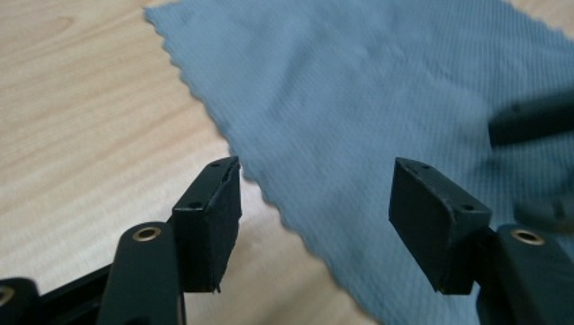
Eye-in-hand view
Would you say pixel (226, 308) sits under 5.7 centimeters away from the camera? True or false? Answer: false
Less than 9 centimeters from the camera: is that where pixel (431, 195) is? True or false? Answer: true
Does pixel (302, 42) or pixel (326, 263) sit farther from the camera? Answer: pixel (302, 42)
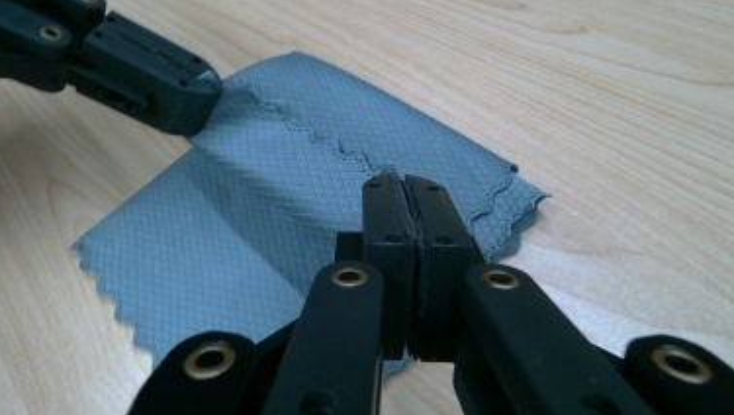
Would you say pixel (382, 196) sits under 20 centimeters away from the camera? True or false? Answer: true
Less than 30 centimeters from the camera: is that where pixel (578, 30) is? True or false? Answer: true
Does pixel (662, 79) or pixel (351, 263) sit farther from the camera? Answer: pixel (662, 79)
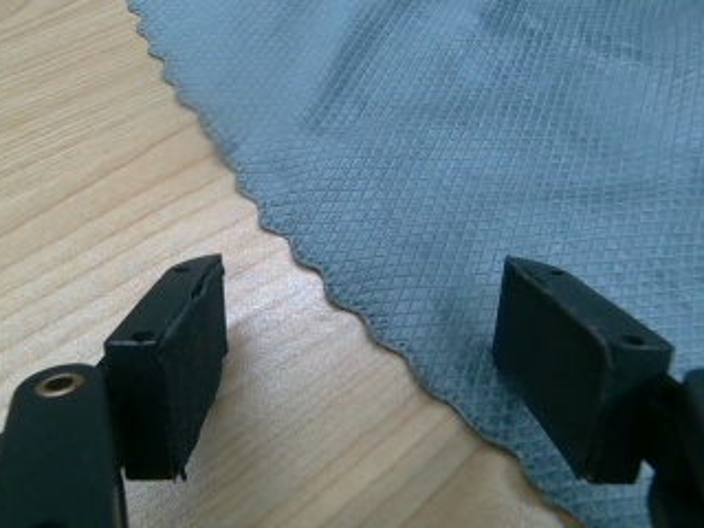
Would you say pixel (619, 366) sits under 4 centimeters away from the camera? True or false? Answer: false
Less than 20 centimeters from the camera: is that where pixel (317, 335) is? True or false? Answer: true
Does pixel (540, 269) or pixel (306, 181) sit farther from the camera? Answer: pixel (306, 181)
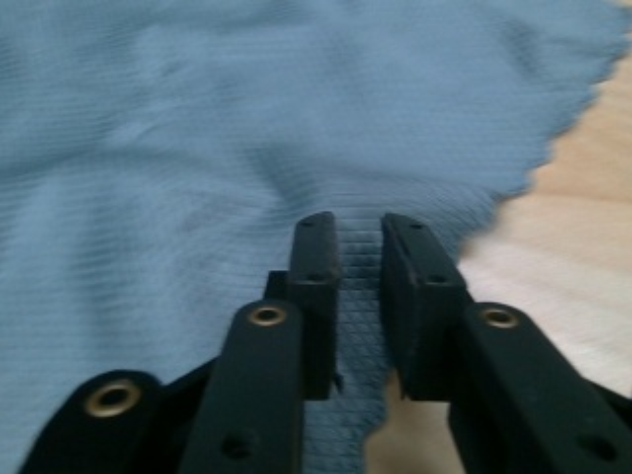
Would you say pixel (611, 60) sits under 10 centimeters away from the camera? True or false? Answer: false
Less than 30 centimeters from the camera: is that where pixel (186, 216) is? True or false? Answer: true
Does pixel (135, 342) or pixel (386, 174) sit farther from the camera? Answer: pixel (386, 174)
